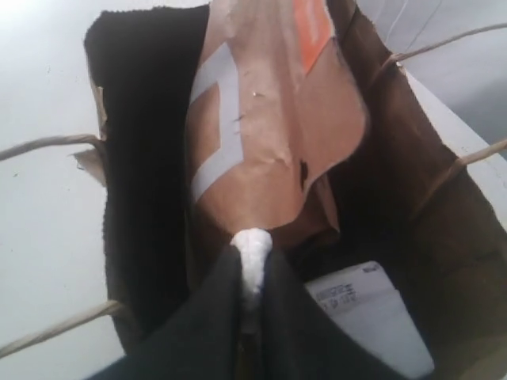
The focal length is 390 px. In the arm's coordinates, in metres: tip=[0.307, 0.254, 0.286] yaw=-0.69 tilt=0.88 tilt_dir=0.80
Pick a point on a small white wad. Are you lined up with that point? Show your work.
Small white wad: pixel (252, 248)
Where the gripper would land if lowered straight down: (215, 355)
Gap right in the picture ≈ -0.001 m
Gap up in the picture ≈ 0.004 m
Picture right, in the arm's axes = (cos(yaw), sin(yaw)) = (cos(-0.69), sin(-0.69)) = (0.771, -0.637)
Picture up, in the arm's axes = (-sin(yaw), cos(yaw)) = (0.637, 0.771)
Move = gap right · picture right + gap up · picture up = -0.001 · (0.771, -0.637) + 0.004 · (0.637, 0.771) = (0.002, 0.004) m
New position = tip + move = (0.307, 0.254) + (0.002, 0.004) = (0.309, 0.258) m
Distance to move = √(0.002² + 0.004²) = 0.004 m
Lined up (within 0.02 m)? 0.004 < 0.02, so yes
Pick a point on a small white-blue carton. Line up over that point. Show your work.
Small white-blue carton: pixel (364, 313)
Where the gripper would land if lowered straight down: (215, 355)
Gap right in the picture ≈ 0.043 m
Gap up in the picture ≈ -0.006 m (as if seen from straight overhead; perspective puts the point's pixel above the landing spot)
Picture right, in the arm's axes = (cos(yaw), sin(yaw)) = (cos(-0.69), sin(-0.69)) = (0.771, -0.637)
Picture up, in the arm's axes = (-sin(yaw), cos(yaw)) = (0.637, 0.771)
Move = gap right · picture right + gap up · picture up = 0.043 · (0.771, -0.637) + (-0.006) · (0.637, 0.771) = (0.029, -0.032) m
New position = tip + move = (0.307, 0.254) + (0.029, -0.032) = (0.336, 0.222) m
Distance to move = √(0.029² + (-0.032)²) = 0.043 m
Already lined up (within 0.02 m)? 0.043 ≥ 0.02, so no
